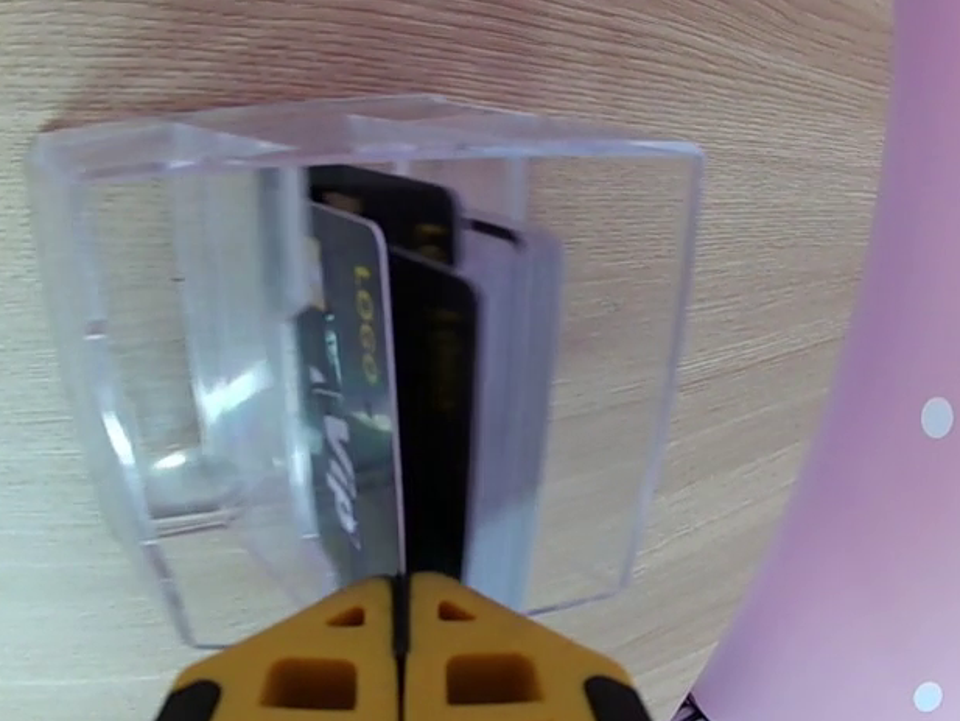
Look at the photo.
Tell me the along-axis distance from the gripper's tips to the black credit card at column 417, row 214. Approximately 3 centimetres
